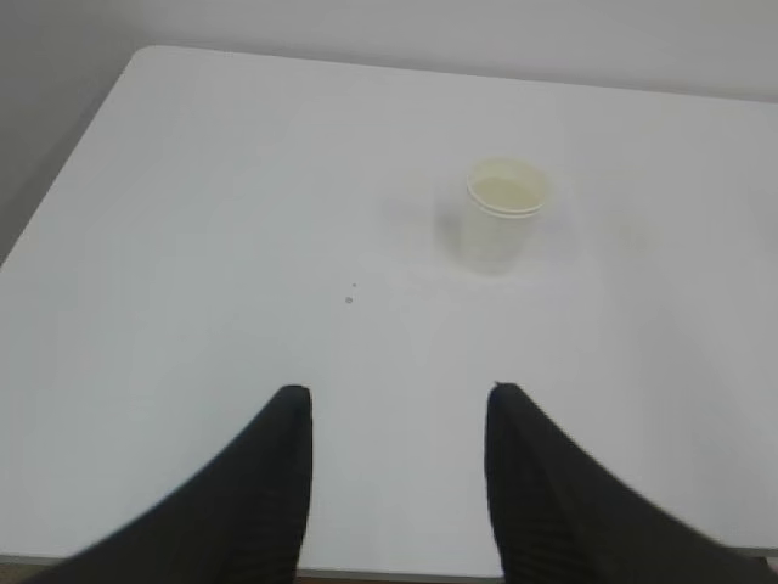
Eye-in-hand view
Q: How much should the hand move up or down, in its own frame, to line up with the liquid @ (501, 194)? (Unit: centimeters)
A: 5.0 centimeters down
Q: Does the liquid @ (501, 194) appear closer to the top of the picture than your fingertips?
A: yes
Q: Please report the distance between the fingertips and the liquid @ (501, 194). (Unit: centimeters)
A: 41.9 centimeters
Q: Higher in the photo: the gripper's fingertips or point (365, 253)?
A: point (365, 253)
